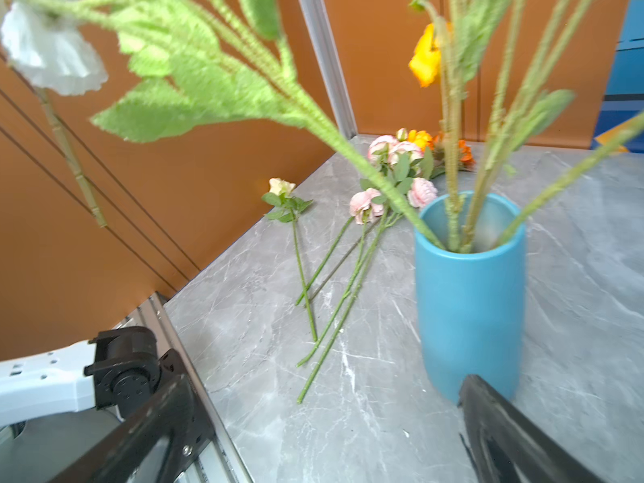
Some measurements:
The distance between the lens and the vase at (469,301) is 193 millimetres.
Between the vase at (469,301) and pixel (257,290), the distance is 430 millimetres.
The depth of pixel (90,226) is 560 millimetres.
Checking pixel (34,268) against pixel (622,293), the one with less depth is pixel (622,293).
